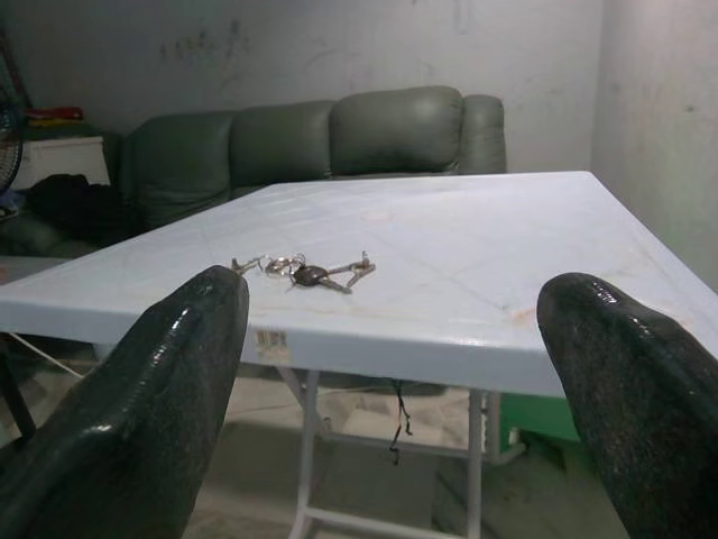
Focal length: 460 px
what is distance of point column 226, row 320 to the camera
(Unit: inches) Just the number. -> 3.4
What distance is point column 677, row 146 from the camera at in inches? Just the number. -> 40.0
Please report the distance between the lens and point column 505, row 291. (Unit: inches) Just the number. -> 16.8
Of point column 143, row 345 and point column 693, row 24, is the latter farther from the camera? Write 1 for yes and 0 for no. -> 1
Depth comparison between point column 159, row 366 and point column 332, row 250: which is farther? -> point column 332, row 250
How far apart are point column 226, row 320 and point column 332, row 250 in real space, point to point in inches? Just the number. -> 19.6
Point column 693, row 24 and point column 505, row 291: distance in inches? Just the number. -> 37.1
